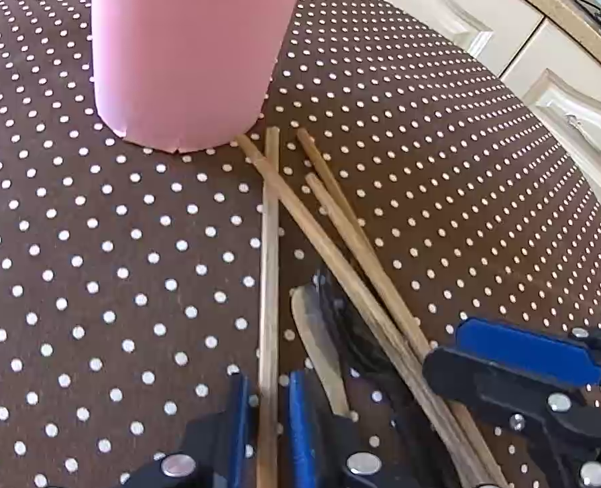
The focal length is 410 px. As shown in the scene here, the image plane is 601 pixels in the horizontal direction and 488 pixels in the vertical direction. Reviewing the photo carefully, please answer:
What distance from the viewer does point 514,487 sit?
5.23 inches

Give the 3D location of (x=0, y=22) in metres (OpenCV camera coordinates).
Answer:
(-0.180, -0.145, 0.178)

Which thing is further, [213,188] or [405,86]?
[405,86]

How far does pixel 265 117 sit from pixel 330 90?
51mm

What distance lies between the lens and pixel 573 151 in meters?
0.611

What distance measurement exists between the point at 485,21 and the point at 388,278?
0.575m

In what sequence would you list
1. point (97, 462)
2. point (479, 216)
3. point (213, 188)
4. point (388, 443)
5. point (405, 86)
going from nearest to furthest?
point (97, 462) → point (388, 443) → point (213, 188) → point (479, 216) → point (405, 86)

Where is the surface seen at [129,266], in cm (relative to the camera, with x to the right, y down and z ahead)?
(-5.7, 0.7, 13.0)

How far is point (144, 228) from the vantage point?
139 millimetres

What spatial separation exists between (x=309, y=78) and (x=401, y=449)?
191 millimetres

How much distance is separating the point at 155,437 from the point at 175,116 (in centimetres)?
11.4

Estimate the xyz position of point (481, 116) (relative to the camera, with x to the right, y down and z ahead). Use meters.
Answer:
(0.134, -0.095, 0.274)

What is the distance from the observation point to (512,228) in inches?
8.41

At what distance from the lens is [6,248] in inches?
4.59

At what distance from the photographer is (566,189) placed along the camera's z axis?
27.3 centimetres

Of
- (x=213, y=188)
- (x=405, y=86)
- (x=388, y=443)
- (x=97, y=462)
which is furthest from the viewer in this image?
(x=405, y=86)

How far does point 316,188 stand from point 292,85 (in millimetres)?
73

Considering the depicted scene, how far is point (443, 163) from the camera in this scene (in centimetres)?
22.0

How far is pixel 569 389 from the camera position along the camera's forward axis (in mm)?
101

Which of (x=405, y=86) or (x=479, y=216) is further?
(x=405, y=86)

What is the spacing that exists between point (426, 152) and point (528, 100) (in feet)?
1.722

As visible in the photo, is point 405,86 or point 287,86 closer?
point 287,86

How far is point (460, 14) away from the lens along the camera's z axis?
0.536 m
